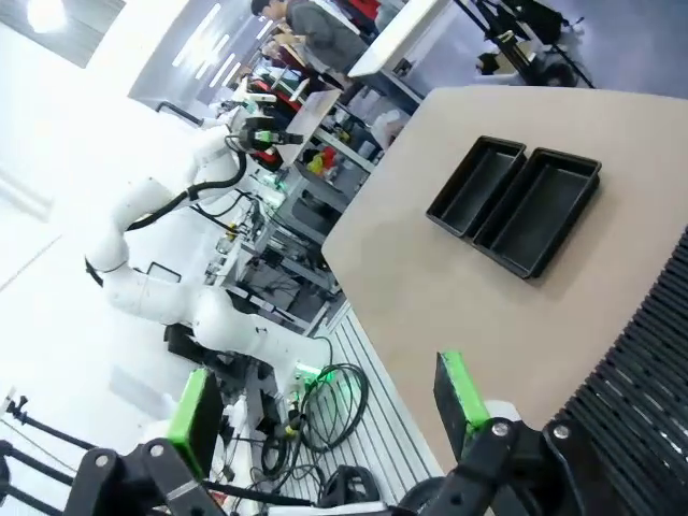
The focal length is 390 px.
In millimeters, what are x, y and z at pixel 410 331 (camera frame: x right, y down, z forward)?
(108, 106, 636)

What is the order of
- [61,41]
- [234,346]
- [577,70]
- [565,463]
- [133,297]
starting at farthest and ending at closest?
[61,41] > [577,70] > [234,346] > [133,297] > [565,463]

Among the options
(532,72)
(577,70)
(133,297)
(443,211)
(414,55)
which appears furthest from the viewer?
(414,55)

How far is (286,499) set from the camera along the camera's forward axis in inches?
27.96

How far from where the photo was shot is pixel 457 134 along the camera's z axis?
2.671 ft

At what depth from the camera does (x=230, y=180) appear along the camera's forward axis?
0.971 m

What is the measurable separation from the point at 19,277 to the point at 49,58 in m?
2.268

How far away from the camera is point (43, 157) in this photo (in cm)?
313.5

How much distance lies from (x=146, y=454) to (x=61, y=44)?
4.578 metres

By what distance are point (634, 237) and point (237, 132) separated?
879mm

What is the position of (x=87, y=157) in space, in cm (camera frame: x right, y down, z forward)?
(-268.2, -114.9, 333.8)

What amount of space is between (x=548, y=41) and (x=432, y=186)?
1.484m

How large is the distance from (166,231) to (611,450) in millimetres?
2839

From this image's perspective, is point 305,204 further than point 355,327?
Yes

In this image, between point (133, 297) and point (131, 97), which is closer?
point (133, 297)

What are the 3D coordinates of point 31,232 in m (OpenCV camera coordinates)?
(-3.232, -0.362, 3.092)

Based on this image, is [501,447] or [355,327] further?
[355,327]

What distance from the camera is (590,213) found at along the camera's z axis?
434mm

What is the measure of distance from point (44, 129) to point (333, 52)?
3.149 metres

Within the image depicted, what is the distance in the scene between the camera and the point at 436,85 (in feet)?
10.336

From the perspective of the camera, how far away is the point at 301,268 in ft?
8.733

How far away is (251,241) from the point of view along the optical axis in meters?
2.766

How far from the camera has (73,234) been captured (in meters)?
3.555
